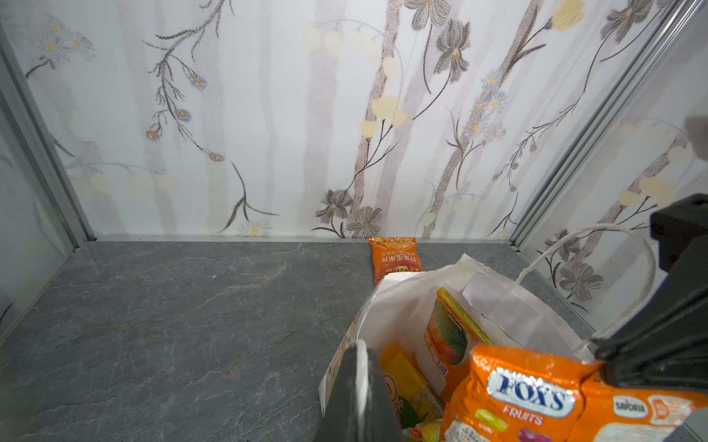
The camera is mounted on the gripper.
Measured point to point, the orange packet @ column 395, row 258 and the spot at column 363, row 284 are 103 mm apart.
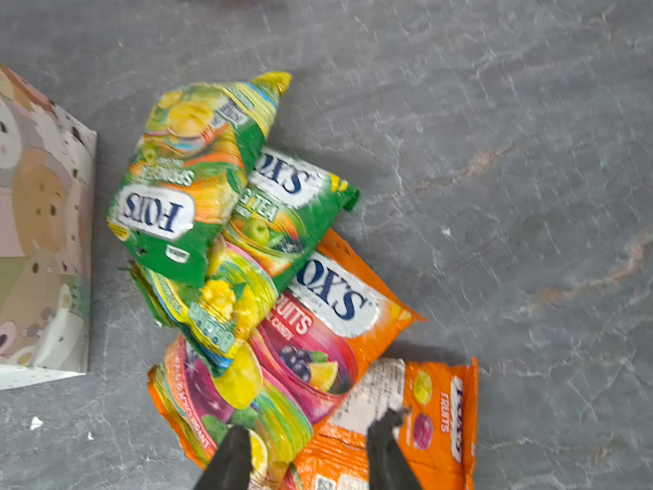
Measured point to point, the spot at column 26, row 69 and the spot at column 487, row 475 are 543 mm apart.
